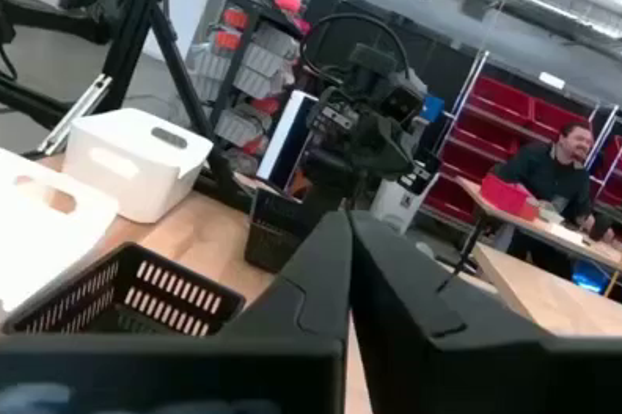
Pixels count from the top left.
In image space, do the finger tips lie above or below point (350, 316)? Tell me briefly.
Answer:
The finger tips appear above point (350, 316) in the photo.
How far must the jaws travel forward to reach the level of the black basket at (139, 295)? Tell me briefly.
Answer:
25.1 centimetres ahead.
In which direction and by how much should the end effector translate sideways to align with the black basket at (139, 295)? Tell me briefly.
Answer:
Best guess: 13.9 centimetres to the left.
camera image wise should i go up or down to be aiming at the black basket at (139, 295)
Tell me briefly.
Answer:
Go down.
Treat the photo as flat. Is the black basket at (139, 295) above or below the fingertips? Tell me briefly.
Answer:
In the photo, the black basket at (139, 295) is below the fingertips.
